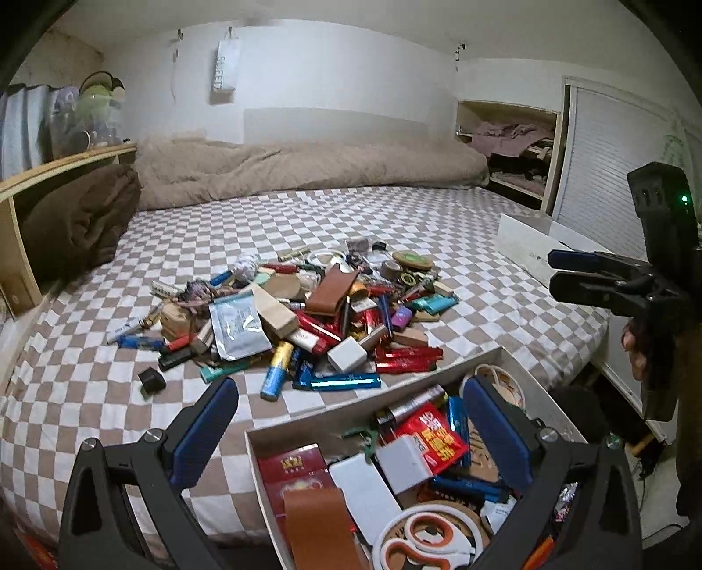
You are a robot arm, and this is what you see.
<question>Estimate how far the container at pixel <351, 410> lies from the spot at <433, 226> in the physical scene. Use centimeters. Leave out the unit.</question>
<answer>74.6</answer>
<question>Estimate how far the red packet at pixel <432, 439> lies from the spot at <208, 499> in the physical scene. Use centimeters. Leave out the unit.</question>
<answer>21.3</answer>
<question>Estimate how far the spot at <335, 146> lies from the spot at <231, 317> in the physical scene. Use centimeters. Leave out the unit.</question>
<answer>115.1</answer>
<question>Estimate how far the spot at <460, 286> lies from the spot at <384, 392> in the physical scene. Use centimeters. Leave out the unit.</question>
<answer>35.7</answer>
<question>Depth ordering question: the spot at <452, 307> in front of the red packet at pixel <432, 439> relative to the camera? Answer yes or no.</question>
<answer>no</answer>
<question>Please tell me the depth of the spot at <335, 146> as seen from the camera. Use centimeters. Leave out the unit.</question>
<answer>117.4</answer>
